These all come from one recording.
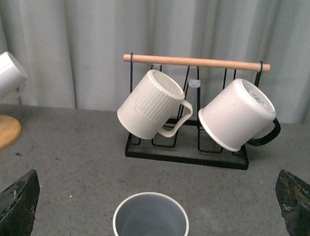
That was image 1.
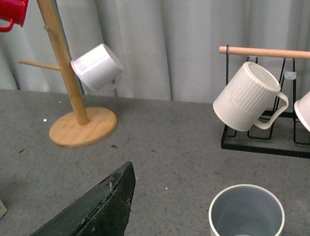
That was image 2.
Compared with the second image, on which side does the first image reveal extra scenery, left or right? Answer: Right
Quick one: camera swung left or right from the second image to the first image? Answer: Right
